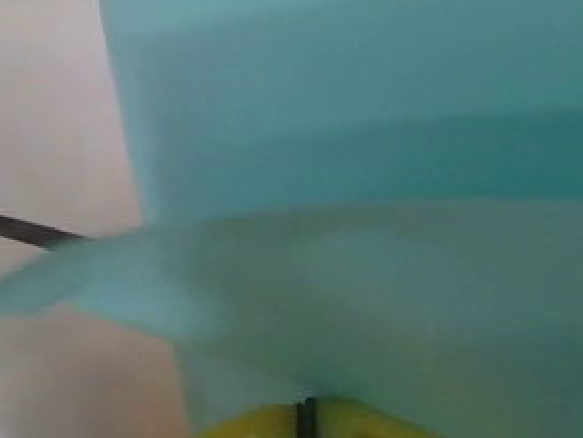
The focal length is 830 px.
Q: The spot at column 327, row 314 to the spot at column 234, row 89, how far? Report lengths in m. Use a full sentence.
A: The actual distance between the spot at column 327, row 314 and the spot at column 234, row 89 is close to 0.026 m.
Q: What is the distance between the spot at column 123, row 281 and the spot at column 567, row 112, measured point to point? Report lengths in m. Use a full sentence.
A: The distance of the spot at column 123, row 281 from the spot at column 567, row 112 is about 0.071 m.
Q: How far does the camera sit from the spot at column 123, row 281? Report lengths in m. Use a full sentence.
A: The distance from the camera to the spot at column 123, row 281 is 0.117 m.
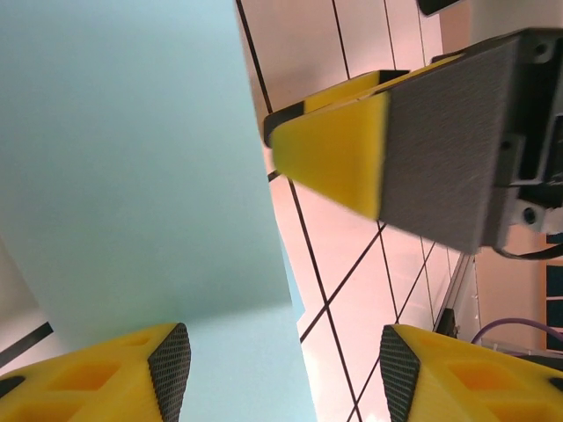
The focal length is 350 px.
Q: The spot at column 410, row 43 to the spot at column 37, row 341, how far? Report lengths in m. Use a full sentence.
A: The actual distance between the spot at column 410, row 43 and the spot at column 37, row 341 is close to 0.396 m.
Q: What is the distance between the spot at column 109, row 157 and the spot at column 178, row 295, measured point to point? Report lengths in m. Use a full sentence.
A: The distance of the spot at column 109, row 157 from the spot at column 178, row 295 is about 0.040 m.
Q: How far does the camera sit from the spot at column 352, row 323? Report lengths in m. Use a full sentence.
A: The distance from the camera to the spot at column 352, row 323 is 0.267 m.
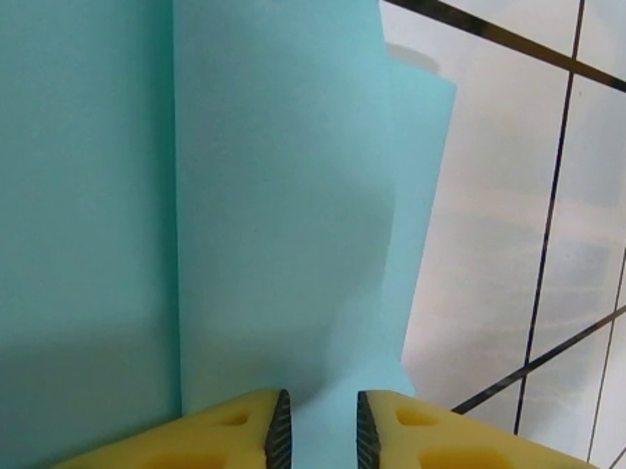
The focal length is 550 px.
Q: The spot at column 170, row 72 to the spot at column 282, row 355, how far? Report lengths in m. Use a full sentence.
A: The actual distance between the spot at column 170, row 72 and the spot at column 282, row 355 is close to 0.046 m.
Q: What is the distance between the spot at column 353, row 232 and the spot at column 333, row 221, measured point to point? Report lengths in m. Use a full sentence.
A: The distance of the spot at column 353, row 232 from the spot at column 333, row 221 is about 0.005 m.
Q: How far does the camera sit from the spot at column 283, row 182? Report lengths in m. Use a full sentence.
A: The distance from the camera to the spot at column 283, row 182 is 0.076 m.
